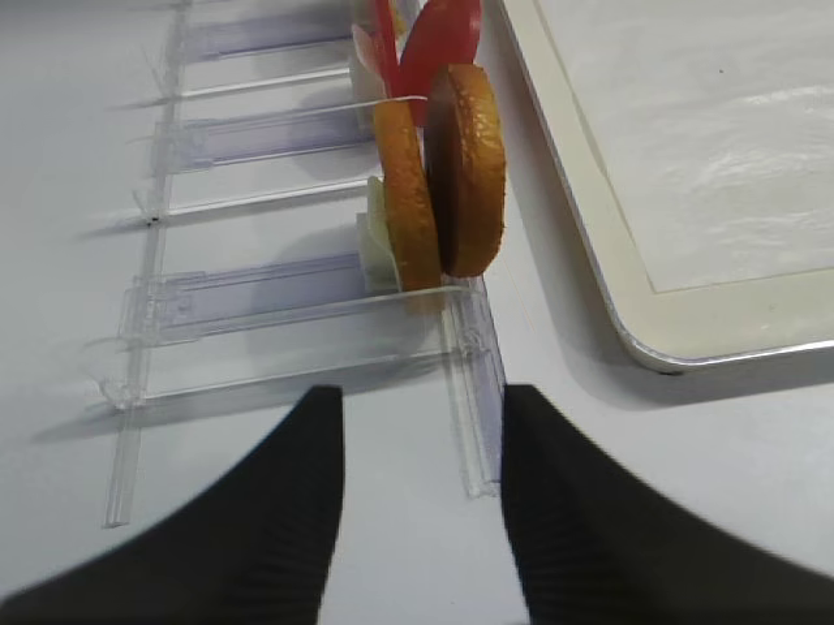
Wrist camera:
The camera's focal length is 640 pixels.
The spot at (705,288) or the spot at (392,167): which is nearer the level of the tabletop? the spot at (705,288)
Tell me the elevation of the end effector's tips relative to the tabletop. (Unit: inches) 6.5 inches
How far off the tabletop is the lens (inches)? 11.1 inches
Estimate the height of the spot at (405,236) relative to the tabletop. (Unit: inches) 3.1 inches
